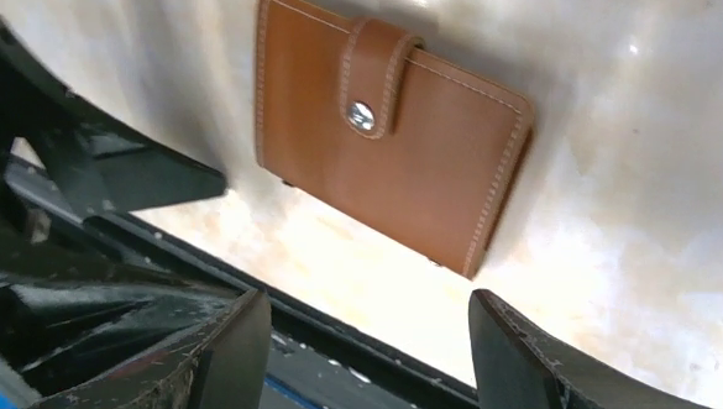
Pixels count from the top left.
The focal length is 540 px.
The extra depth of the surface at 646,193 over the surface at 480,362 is 2.1 cm.
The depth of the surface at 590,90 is 14.9 cm.
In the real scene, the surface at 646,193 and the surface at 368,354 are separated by 19.0 cm, point to point.
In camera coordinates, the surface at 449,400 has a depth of 27.8 cm.
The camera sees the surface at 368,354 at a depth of 30.1 cm.
